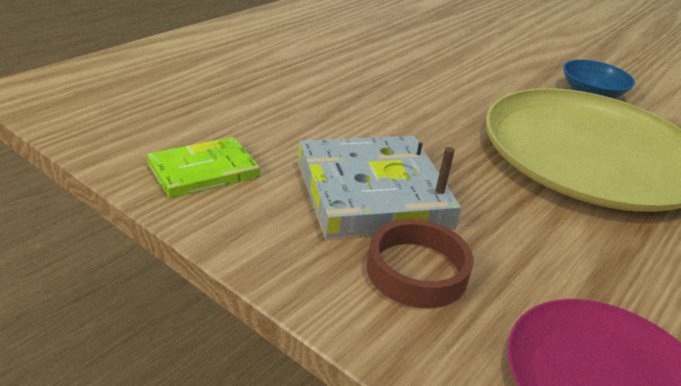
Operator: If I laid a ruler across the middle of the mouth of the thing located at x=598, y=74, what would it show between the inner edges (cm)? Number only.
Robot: 9.5
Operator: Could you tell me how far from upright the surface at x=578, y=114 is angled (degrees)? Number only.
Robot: 90
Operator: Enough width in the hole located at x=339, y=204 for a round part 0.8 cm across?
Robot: Yes.
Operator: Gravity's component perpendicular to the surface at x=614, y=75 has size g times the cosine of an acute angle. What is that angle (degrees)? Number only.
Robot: 59
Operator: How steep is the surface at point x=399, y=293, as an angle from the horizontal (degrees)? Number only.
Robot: 90
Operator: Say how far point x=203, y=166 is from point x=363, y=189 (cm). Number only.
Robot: 16.6
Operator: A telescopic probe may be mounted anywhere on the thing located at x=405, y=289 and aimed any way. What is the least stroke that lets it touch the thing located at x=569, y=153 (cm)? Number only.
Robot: 15.6
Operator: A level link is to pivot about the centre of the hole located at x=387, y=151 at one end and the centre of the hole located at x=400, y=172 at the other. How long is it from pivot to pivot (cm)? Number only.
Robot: 4.0
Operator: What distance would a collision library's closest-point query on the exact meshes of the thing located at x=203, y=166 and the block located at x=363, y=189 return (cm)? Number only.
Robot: 4.5
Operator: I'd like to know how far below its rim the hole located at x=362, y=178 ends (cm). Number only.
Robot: 0.9
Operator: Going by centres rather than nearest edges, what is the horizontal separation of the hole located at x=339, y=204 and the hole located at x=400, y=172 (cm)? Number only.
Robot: 9.0
